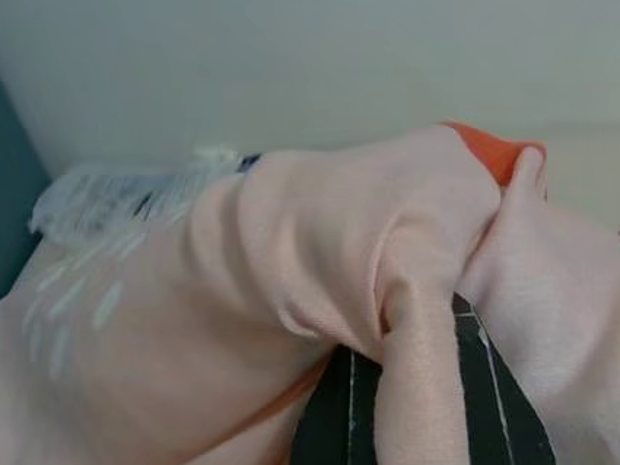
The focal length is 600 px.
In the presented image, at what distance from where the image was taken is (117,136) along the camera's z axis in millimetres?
953

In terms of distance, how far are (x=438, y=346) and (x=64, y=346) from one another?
0.097m

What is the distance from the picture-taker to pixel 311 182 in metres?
0.115

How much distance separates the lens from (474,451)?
0.067 meters

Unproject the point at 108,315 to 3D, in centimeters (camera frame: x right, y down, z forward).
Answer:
(-4.3, 1.8, 12.9)

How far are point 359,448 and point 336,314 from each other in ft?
0.076

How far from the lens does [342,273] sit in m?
0.089

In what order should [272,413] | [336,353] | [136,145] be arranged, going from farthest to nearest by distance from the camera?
[136,145] → [272,413] → [336,353]

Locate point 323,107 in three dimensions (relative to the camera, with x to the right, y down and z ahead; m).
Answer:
(0.020, -0.194, 0.920)

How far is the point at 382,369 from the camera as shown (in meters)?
0.079

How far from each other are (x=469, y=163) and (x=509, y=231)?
0.062 ft

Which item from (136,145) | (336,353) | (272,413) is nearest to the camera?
(336,353)

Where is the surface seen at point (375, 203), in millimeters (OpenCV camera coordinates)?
(11, -5, 101)

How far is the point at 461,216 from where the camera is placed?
107 mm

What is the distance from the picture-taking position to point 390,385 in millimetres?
74

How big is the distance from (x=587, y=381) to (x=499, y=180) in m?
0.050

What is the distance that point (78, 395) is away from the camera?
0.134 metres

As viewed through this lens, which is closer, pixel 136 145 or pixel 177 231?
pixel 177 231

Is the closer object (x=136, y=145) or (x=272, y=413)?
(x=272, y=413)

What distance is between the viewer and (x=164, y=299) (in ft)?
0.392

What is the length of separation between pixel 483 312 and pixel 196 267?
0.179 feet

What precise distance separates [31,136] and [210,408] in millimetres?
947

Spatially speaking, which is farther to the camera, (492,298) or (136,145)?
(136,145)
